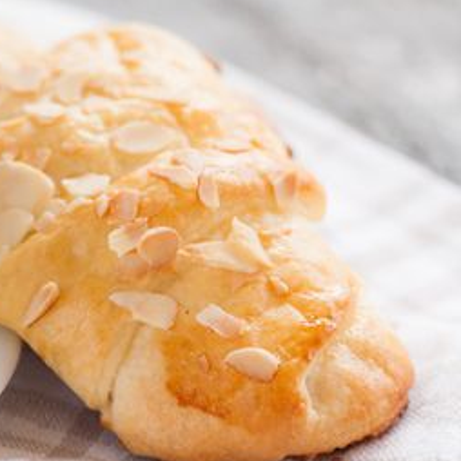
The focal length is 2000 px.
For my lab report, what is the width of the almond flake located at <233, 251>? (in centimeters)
=> 1.1
What is the direct line distance between the croissant located at <164, 258> and the almond flake located at <233, 251>? (in centimeters)
=> 1.4
